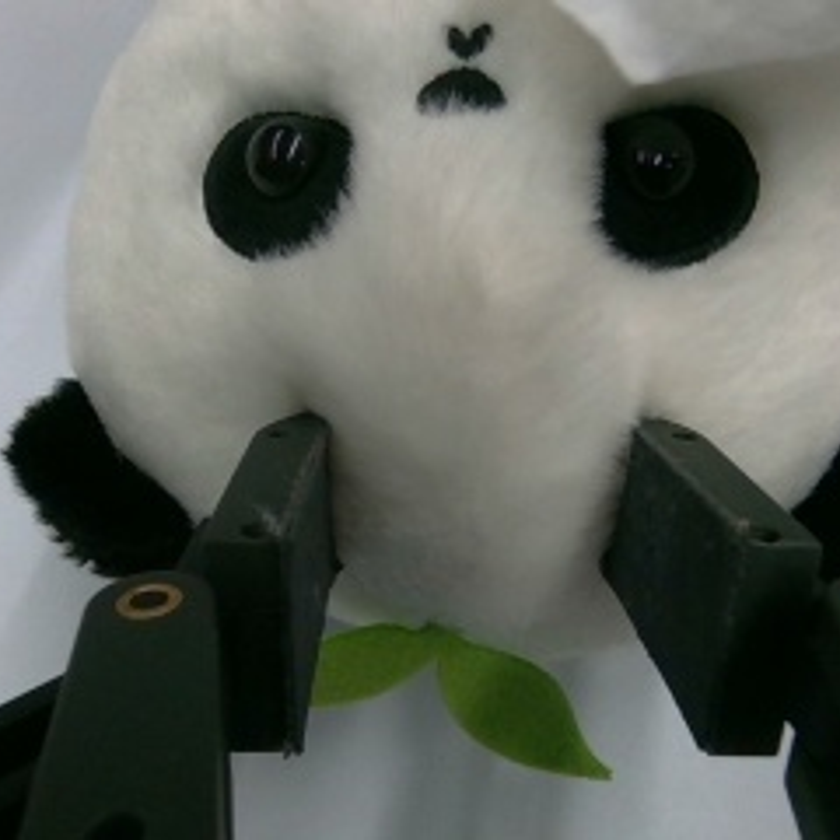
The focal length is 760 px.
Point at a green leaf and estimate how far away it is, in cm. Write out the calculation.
Location: (505, 698)
Opposite edges: (498, 752), (539, 671)
Span in pixels = √((539 - 498)² + (752 - 671)²) = 91 px
Real span ≈ 1.8 cm
Depth = focal length × real span / span in pixels = 760 × 1.8 / 91 = 15.0 cm
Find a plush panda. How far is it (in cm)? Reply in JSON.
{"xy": [491, 229], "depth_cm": 9.8}
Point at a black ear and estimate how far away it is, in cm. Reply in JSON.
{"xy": [113, 516], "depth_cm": 11.8}
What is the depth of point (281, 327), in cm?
9.5
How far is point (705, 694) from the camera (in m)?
0.07
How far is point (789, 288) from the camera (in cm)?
8.9
